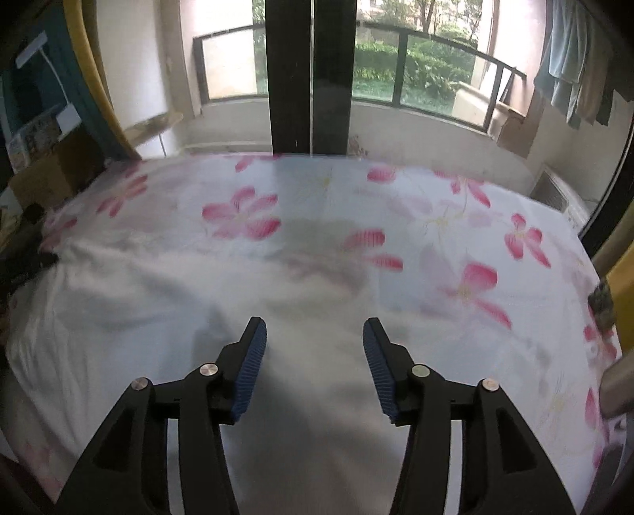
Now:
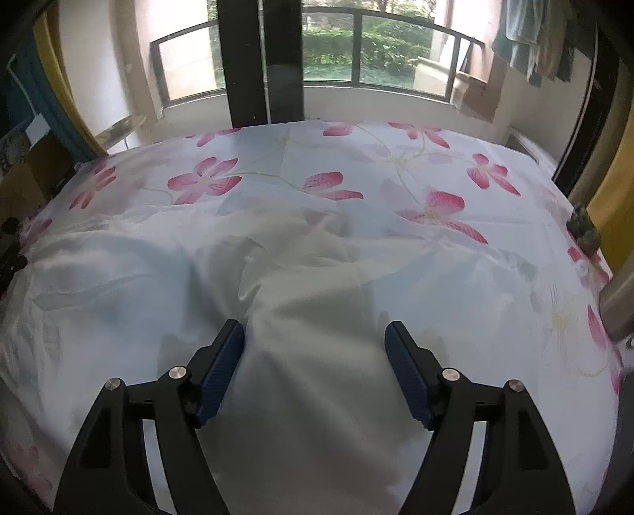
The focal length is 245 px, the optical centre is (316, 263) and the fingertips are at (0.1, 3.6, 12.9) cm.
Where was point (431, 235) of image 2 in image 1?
[462, 318]
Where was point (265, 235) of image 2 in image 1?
[301, 303]
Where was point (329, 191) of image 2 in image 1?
[370, 254]
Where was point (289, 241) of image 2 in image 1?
[328, 317]
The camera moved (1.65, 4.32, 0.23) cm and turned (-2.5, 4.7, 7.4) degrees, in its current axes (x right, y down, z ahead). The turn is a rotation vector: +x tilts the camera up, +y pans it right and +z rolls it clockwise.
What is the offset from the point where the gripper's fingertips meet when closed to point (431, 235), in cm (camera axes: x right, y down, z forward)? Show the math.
Match in image 1: (462, 318)
Lens distortion: too large to triangulate
Depth by eye ≈ 17.7 cm
Right of the camera ≈ 9.1 cm
Down from the camera ≈ -2.2 cm
Offset = (right, down, depth) − fingertips = (9.1, -2.2, 17.7) − (0.1, 3.6, 12.9) = (9.0, -5.8, 4.8) cm
Between the fingers? no
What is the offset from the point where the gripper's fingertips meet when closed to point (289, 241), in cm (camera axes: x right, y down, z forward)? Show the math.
Match in image 1: (328, 317)
Lens distortion: small
With the camera's turn undone = (328, 317) rotated by (2.5, -4.7, -7.4) degrees = (314, 305)
Parallax in y = 305 − 241 = 64 px
Pixels from centre = 305 − 263 = 42 px
Depth = (focal length × move down − pixels from centre × move ahead) ÷ parallax = (245 × 4.32 − 42 × 0.23) ÷ 64 = (1058.4 − 9.66) ÷ 64 = 1048.74 ÷ 64 = 16.4 cm
Right of the camera = (x − centre x) × depth ÷ focal length = (289 − 316) × 16.4 ÷ 245 = -1.8 cm
Down from the camera = (y − centre y) × depth ÷ focal length = (241 − 263) × 16.4 ÷ 245 = -1.5 cm
Offset = (right, down, depth) − fingertips = (-1.8, -1.5, 16.4) − (0.1, 3.6, 12.9) = (-1.9, -5.1, 3.5) cm
Between the fingers? no
